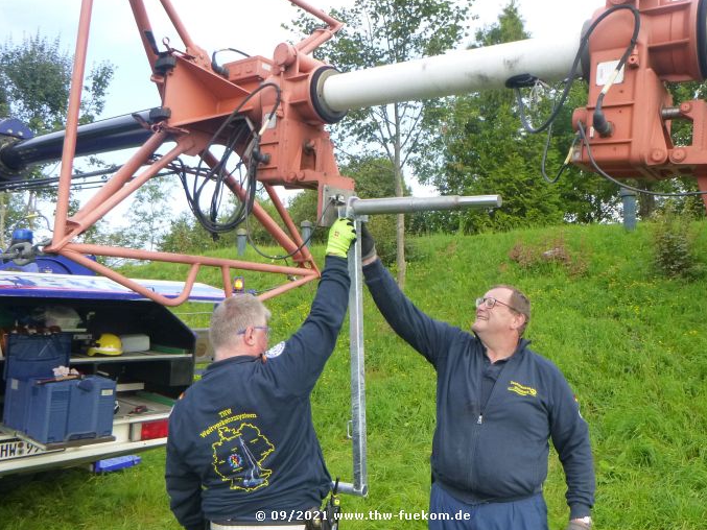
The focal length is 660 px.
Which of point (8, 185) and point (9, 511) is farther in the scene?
point (8, 185)

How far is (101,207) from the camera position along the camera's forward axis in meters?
3.27

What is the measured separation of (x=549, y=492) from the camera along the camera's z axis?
16.7ft

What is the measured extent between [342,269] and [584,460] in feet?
4.61

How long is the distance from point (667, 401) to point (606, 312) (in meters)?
2.35

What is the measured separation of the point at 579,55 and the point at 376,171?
30.1 ft

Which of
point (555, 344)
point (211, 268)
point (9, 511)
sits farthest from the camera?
point (211, 268)

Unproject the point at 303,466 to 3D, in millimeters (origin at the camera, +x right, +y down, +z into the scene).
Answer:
(-202, 815, 2673)

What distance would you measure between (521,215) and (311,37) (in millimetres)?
13291

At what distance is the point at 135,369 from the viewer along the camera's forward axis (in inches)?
211

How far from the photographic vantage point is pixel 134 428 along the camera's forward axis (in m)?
4.46

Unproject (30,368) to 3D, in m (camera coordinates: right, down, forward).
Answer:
(-1.99, 0.64, 4.12)

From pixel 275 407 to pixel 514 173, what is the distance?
48.2 feet

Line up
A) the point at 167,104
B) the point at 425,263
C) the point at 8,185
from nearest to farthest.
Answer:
1. the point at 167,104
2. the point at 8,185
3. the point at 425,263

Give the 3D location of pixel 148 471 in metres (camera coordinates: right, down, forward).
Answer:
(-1.86, 1.87, 6.04)

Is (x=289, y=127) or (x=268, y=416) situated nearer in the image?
(x=268, y=416)

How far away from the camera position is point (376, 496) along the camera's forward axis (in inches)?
207

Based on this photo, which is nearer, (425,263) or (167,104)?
(167,104)

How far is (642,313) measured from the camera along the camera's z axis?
8271 millimetres

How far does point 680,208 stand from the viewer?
12.3m

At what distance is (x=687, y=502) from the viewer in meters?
4.80

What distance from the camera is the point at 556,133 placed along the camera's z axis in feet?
69.7

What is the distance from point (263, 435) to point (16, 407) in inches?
89.1
